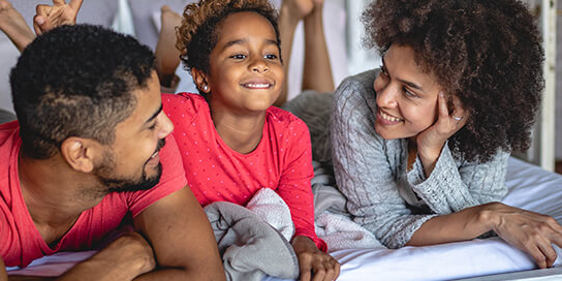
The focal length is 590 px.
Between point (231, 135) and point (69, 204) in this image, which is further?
point (231, 135)

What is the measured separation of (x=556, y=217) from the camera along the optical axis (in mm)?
1497

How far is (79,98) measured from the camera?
0.97 meters

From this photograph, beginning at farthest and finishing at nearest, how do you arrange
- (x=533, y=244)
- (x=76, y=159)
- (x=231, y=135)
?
(x=231, y=135), (x=533, y=244), (x=76, y=159)

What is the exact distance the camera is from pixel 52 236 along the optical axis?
1.21 m

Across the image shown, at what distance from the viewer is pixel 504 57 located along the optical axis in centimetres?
132

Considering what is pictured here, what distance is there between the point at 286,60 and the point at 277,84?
0.84 m

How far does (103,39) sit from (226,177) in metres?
0.60

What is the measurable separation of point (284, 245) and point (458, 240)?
0.43m

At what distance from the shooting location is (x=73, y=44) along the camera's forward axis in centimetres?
97

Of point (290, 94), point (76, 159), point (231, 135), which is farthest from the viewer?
point (290, 94)

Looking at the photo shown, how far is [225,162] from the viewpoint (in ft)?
4.95

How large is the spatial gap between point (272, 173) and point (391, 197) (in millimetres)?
313

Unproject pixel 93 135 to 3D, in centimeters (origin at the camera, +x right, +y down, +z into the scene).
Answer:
(-32, -1, 100)

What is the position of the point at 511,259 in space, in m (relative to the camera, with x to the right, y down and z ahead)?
(0.49, 0.25, 1.28)

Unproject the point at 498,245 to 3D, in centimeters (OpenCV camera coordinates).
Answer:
(47, 22, 130)

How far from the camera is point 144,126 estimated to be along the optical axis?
3.42ft

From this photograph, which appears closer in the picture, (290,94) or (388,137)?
(388,137)

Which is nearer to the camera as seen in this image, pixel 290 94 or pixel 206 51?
pixel 206 51

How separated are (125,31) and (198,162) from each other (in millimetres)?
1563

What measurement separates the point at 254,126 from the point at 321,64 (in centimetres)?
96

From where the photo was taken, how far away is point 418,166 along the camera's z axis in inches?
57.5

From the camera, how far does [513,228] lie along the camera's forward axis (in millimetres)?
1285
